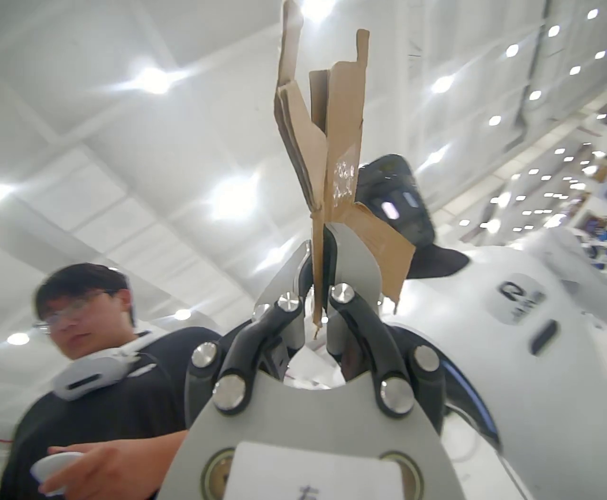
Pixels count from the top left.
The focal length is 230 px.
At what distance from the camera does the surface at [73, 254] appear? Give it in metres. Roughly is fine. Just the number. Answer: 4.34
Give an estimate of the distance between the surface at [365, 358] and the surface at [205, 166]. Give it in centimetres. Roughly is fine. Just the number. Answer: 524
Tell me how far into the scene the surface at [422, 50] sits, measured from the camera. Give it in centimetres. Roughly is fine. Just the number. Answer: 387
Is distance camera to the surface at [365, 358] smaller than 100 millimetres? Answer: yep
